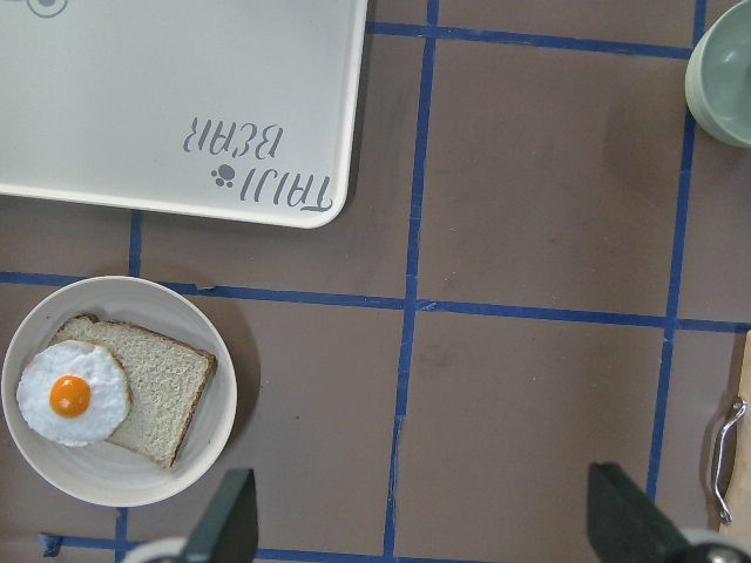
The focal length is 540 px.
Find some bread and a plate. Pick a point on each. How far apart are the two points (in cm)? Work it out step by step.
Bread: at (168, 372), depth ≈ 46.5 cm
Plate: at (102, 474), depth ≈ 47.9 cm
Difference in the image plane ≈ 11.3 cm
Depth difference = 47.9 - 46.5 = 1.4 cm
Total distance = √(difference in the image plane² + depth difference²) = √(11.3² + 1.4²) = 11.4 cm
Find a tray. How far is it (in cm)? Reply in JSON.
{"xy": [173, 106], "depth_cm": 47.0}
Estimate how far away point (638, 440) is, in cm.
49.8
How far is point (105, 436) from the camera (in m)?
0.46
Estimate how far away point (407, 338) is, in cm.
48.8
